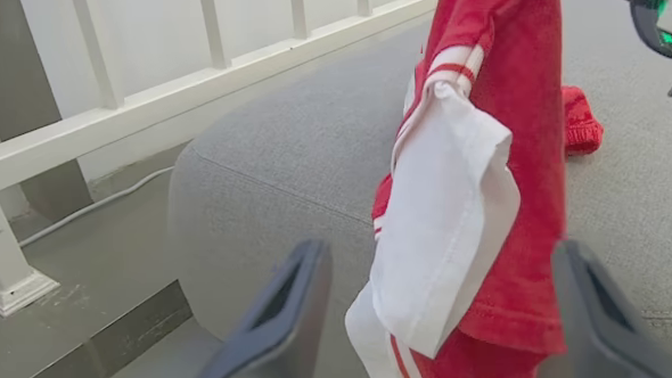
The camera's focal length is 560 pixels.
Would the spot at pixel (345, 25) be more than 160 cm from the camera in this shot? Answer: Nope.
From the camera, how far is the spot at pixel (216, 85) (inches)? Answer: 35.0 in.
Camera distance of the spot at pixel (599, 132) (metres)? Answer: 0.433 m.
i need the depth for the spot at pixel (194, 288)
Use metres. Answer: 0.591 m.
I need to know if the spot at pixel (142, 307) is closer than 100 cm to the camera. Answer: Yep.
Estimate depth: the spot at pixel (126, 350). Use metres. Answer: 0.715 m.
